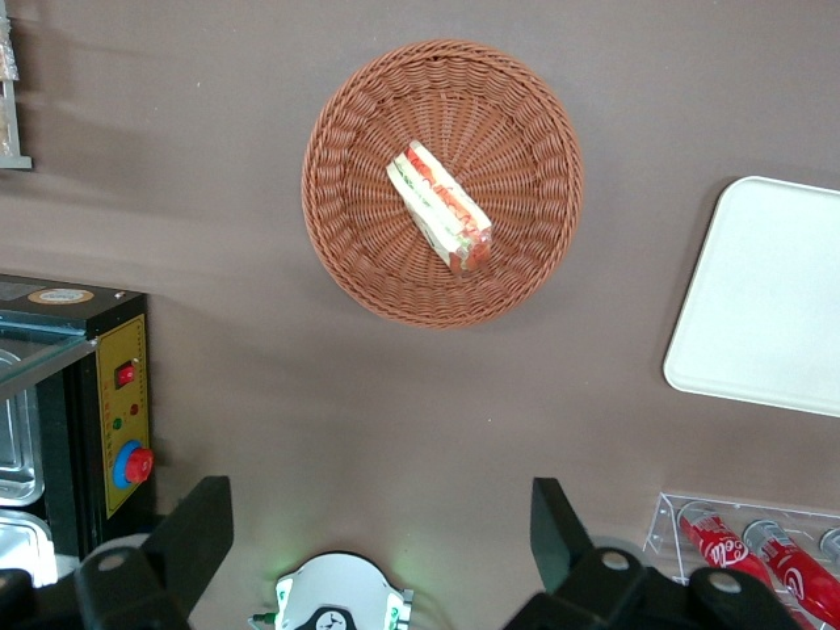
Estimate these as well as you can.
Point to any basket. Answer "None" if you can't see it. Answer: (356, 251)
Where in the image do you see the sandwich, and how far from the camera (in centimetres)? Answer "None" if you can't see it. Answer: (441, 208), 48.7 centimetres
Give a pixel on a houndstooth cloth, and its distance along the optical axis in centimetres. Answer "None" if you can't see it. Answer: None
